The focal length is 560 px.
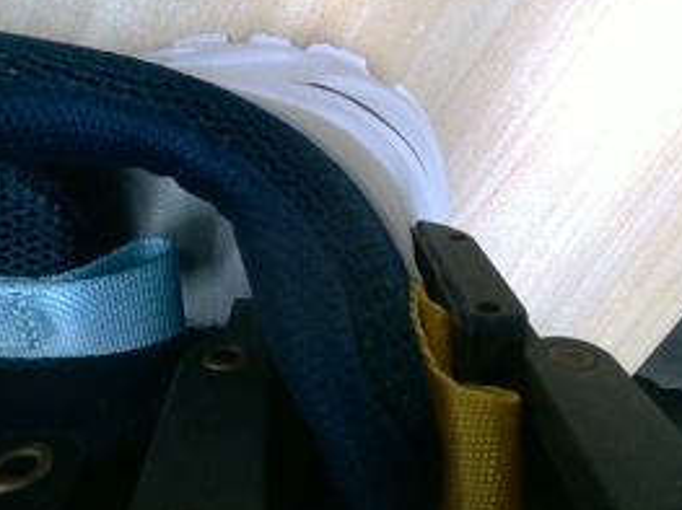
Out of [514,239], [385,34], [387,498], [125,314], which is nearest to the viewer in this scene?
[387,498]

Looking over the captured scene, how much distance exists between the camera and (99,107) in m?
0.073

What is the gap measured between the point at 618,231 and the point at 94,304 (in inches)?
5.79

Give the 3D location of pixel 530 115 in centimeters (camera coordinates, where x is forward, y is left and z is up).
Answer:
(15.3, -5.1, 3.8)

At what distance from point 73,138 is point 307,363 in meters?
0.043

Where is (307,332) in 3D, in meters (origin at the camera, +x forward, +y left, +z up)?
(0.072, 0.004, -0.010)

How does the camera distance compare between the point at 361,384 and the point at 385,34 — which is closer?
the point at 361,384

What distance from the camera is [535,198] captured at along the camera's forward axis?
0.531 ft

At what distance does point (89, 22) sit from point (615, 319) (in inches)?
6.77

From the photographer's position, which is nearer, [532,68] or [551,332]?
[532,68]

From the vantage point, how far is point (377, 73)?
13.7 centimetres

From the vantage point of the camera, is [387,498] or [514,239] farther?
[514,239]

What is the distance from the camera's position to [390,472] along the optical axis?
71mm

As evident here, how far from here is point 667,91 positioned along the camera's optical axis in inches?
6.22

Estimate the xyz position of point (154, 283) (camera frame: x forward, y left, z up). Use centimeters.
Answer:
(9.6, 3.2, -0.5)

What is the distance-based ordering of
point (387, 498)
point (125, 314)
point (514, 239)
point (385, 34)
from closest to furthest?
point (387, 498) < point (125, 314) < point (385, 34) < point (514, 239)

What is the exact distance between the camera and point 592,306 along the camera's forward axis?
179mm

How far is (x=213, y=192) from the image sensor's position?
0.250 ft

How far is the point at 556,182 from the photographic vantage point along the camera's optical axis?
0.161 m

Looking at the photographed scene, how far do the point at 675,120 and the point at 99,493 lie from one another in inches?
6.69

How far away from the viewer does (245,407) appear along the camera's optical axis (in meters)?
0.066

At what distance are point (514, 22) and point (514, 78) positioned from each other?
0.014 metres

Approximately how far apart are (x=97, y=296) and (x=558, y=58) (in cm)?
12.7
